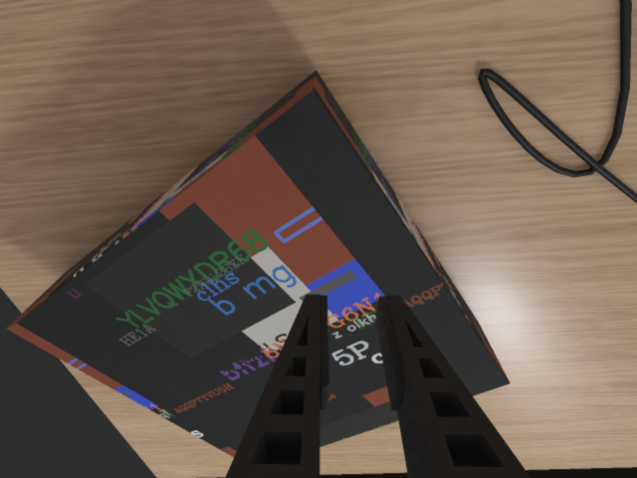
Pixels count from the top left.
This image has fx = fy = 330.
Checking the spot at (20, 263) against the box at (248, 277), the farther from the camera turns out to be the spot at (20, 263).
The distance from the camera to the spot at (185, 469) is 35.7 cm.
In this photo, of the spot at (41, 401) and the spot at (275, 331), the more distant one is the spot at (41, 401).
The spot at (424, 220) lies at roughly 18.2 cm from the camera.
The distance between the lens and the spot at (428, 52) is 13.8 cm.
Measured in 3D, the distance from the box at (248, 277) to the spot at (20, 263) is 16.5 cm.
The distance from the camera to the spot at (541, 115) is 14.8 cm.
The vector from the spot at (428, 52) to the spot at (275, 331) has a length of 14.5 cm.
